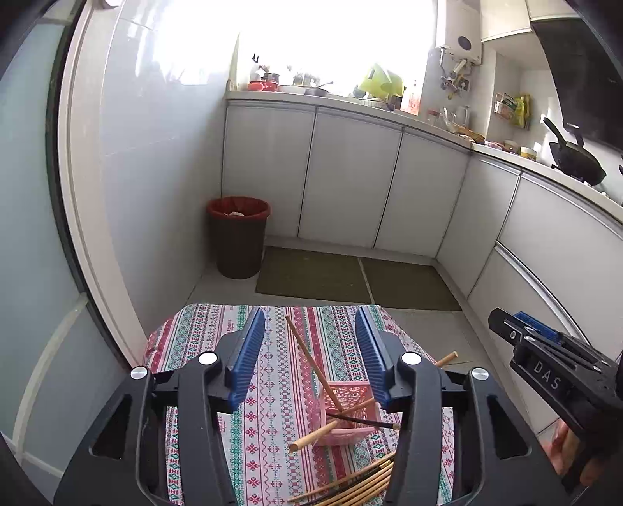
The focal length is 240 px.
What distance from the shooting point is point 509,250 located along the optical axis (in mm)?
703

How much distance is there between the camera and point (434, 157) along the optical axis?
981 mm

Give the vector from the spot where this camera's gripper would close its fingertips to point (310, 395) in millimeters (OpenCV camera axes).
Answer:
(-2, 205, 227)

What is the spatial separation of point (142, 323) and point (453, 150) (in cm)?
142.2

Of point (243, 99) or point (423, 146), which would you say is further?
point (423, 146)

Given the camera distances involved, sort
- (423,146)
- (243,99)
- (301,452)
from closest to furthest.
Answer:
(301,452) → (243,99) → (423,146)

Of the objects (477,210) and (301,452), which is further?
(477,210)

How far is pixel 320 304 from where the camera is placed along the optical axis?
944 mm

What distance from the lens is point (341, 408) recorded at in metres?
0.293

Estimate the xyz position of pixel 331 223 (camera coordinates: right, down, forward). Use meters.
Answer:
(0.095, -0.154, 1.175)

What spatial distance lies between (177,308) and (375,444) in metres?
0.750

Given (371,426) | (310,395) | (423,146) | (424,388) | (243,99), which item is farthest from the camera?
(423,146)

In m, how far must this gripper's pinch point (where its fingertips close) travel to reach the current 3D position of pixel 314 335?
0.362

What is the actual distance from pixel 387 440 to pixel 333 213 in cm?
99.2

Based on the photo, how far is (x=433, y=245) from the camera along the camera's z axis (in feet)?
4.049

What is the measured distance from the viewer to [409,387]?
6.6 cm

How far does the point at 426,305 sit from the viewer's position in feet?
3.353

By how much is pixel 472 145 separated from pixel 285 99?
0.915 meters

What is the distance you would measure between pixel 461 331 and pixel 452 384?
3.518 feet

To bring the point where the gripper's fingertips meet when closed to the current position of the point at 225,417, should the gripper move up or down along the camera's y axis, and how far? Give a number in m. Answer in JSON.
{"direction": "down", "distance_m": 0.219}

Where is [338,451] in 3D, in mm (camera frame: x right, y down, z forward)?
(40, 299, 272)

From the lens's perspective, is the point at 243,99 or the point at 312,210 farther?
the point at 312,210

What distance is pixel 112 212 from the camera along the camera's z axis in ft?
1.185

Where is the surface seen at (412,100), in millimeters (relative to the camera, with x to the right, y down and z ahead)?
(694, -1057, 1291)

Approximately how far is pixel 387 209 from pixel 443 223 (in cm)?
35.0

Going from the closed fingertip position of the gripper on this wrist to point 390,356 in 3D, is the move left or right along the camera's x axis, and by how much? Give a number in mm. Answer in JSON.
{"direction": "right", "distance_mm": 30}

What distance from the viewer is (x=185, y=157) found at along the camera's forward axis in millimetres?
650
